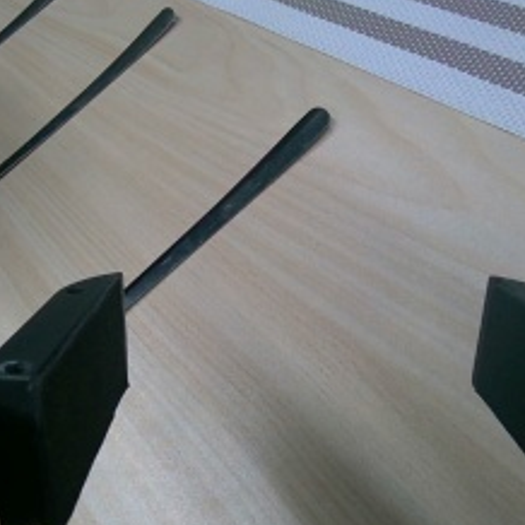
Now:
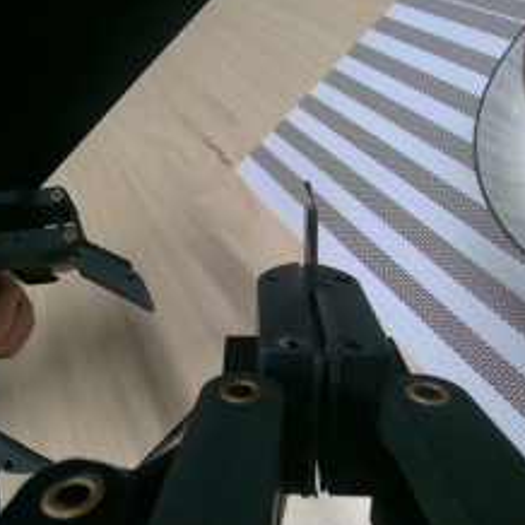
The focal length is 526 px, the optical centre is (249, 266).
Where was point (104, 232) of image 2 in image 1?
out of view
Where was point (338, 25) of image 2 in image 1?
out of view
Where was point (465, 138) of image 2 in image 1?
out of view
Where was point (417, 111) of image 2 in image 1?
out of view
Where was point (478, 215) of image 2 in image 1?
out of view
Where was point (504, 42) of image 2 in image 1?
out of view
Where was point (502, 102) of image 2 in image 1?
out of view
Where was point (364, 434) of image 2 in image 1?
on the gripper
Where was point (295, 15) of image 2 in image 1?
out of view
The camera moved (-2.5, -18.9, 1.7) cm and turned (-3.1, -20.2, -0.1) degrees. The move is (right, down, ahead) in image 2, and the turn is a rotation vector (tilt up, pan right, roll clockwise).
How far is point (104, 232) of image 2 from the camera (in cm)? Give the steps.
Match in image 1: out of view, so can't triangulate
Estimated depth: about 41.4 cm
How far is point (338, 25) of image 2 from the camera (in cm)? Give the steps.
Match in image 1: out of view, so can't triangulate
Estimated depth: about 35.5 cm
